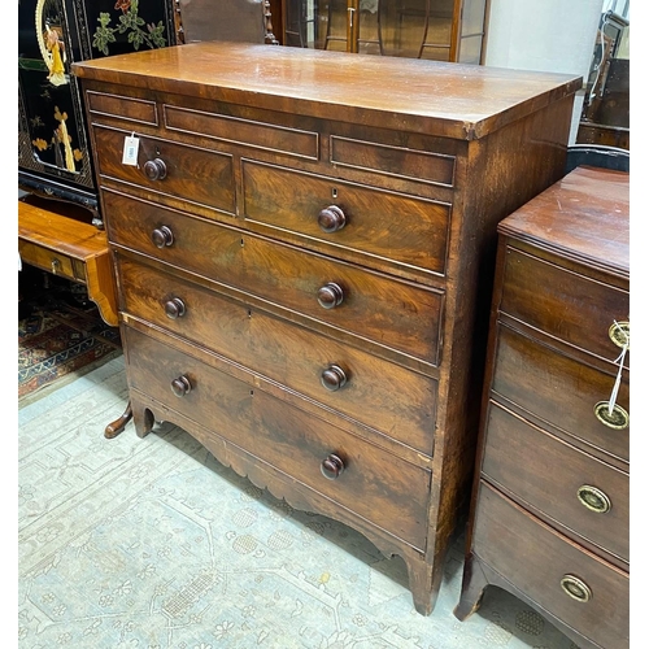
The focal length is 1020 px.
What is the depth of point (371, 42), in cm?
445.4
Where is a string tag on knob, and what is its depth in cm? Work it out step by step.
Pixel: (621, 366)
Edge pixels: (612, 413), (623, 330)
Span in pixels = √((623 − 612)² + (413 − 330)²) = 84 px
Physical span ≈ 17.7 cm
Depth = focal length × physical span ÷ span in pixels = 1020 × 17.7 ÷ 84 = 214.9 cm
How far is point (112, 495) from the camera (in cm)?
321.3
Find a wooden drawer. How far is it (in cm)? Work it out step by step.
Pixel: (286, 277)
Edge pixels: (104, 204), (439, 329)
Span in pixels = √((439 − 104)² + (329 − 204)²) = 358 px
Physical span ≈ 91.2 cm
Depth = focal length × physical span ÷ span in pixels = 1020 × 91.2 ÷ 358 = 259.8 cm
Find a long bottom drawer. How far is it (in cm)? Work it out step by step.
Pixel: (286, 436)
Edge pixels: (125, 345), (426, 514)
Span in pixels = √((426 − 125)² + (514 − 345)²) = 345 px
Physical span ≈ 97.0 cm
Depth = focal length × physical span ÷ span in pixels = 1020 × 97.0 ÷ 345 = 286.8 cm
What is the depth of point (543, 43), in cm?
373.7
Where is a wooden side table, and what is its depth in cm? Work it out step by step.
Pixel: (69, 253)
Edge pixels: (18, 205), (117, 319)
Span in pixels = √((117 − 18)² + (319 − 205)²) = 151 px
Physical span ≈ 51.0 cm
Depth = focal length × physical span ÷ span in pixels = 1020 × 51.0 ÷ 151 = 344.5 cm
